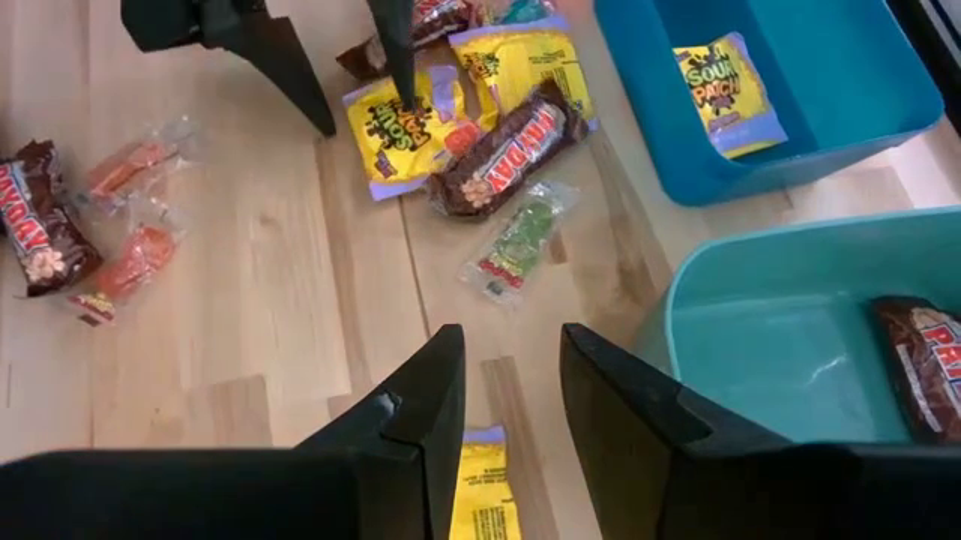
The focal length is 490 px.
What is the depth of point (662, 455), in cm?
6.4
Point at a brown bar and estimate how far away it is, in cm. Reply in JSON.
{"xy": [919, 353], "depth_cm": 24.6}
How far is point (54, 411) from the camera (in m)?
0.249
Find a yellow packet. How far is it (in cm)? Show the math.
Pixel: (724, 93)
Edge pixels: (706, 45), (754, 152)
Span in the image = √((754 − 706)² + (152 − 45)²) = 117 px
Real span ≈ 7.2 cm
Depth = focal length × real span ÷ span in the image = 490 × 7.2 ÷ 117 = 30.2 cm
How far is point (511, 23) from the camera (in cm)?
31.3
